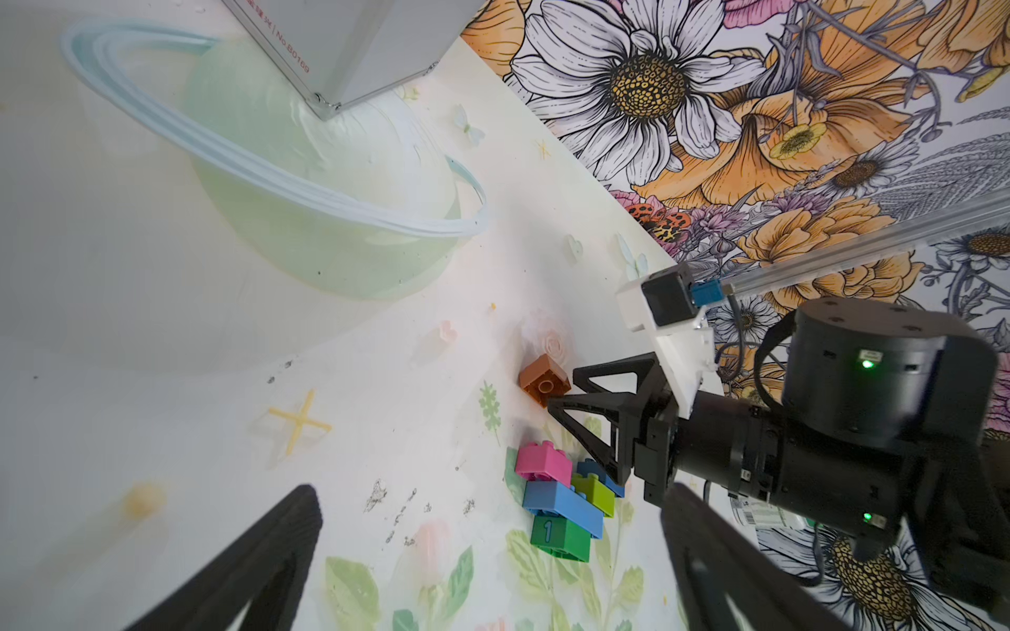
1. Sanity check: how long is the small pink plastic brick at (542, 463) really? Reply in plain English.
The estimate for the length of the small pink plastic brick at (542, 463) is 4.3 cm.
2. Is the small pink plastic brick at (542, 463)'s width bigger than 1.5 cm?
Yes
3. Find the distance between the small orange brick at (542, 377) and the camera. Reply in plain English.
Looking through the camera, the small orange brick at (542, 377) is about 31.4 cm away.
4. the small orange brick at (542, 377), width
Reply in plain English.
The true width of the small orange brick at (542, 377) is 3.7 cm.
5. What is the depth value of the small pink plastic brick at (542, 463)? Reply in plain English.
The z-distance from the camera to the small pink plastic brick at (542, 463) is 27.0 cm.
